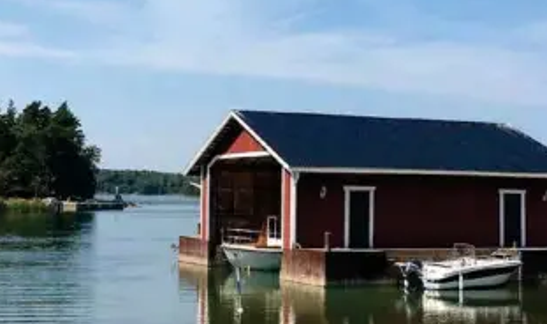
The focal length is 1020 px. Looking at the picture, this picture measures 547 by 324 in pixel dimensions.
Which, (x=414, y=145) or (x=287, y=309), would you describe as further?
(x=414, y=145)

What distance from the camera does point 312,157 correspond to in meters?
28.4

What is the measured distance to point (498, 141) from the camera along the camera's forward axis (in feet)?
106

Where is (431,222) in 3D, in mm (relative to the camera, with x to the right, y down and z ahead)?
(4566, 1750, 29427)

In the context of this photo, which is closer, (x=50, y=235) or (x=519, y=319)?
(x=519, y=319)

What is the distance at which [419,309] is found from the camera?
22.3m

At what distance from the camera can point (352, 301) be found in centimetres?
2353

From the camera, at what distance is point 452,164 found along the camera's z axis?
29599 millimetres

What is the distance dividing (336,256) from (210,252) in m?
7.88

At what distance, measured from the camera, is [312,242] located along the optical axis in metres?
28.6

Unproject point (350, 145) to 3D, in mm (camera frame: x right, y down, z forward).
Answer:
(2271, -489, 29908)

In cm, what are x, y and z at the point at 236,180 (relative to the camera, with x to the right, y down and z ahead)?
(-128, 64, 3550)

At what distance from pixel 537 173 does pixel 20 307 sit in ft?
52.0

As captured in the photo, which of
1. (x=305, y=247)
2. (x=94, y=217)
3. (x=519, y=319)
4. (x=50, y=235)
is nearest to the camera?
(x=519, y=319)

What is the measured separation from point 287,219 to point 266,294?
402 centimetres

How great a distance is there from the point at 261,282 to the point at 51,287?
5927 millimetres

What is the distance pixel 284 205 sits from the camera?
1146 inches

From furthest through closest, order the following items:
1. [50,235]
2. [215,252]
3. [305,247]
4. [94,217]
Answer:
[94,217] → [50,235] → [215,252] → [305,247]

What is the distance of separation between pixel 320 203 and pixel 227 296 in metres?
4.90

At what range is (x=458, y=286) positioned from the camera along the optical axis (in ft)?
82.2

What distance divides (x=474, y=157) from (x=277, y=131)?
5.95 metres

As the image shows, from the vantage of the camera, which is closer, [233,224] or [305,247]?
[305,247]

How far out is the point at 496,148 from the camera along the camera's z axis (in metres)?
31.5
